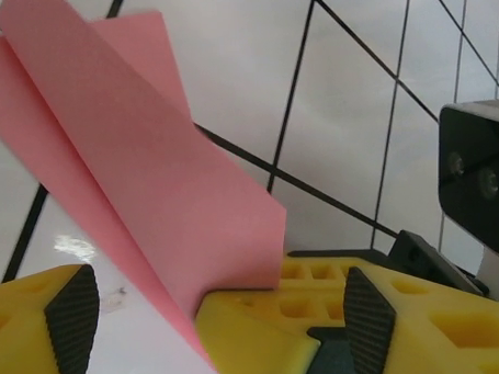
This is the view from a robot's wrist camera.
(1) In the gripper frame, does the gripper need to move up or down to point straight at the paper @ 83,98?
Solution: Up.
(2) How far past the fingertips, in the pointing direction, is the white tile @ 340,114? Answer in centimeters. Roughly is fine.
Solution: Roughly 15 cm.
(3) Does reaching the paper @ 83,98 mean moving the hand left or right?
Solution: Left.
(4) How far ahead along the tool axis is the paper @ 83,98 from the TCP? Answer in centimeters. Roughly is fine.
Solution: Roughly 5 cm.
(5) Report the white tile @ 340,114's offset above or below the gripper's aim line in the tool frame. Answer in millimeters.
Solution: Down 30 mm.
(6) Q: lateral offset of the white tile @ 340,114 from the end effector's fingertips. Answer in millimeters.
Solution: Right 69 mm.
